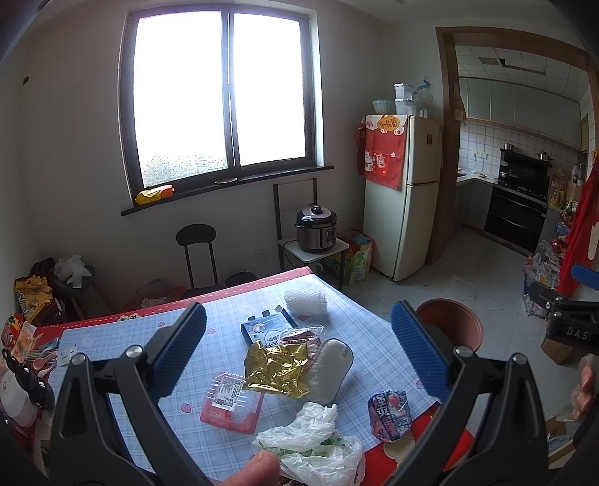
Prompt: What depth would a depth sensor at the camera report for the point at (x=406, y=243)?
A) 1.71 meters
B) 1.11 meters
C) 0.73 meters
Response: A

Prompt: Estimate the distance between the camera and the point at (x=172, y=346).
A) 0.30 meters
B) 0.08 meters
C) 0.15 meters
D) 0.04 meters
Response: B

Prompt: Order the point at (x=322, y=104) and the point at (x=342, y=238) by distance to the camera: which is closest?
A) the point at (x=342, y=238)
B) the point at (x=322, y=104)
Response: B

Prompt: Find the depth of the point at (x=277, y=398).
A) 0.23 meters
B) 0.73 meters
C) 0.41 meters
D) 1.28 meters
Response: C

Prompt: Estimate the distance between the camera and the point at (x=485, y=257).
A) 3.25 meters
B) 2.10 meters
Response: B

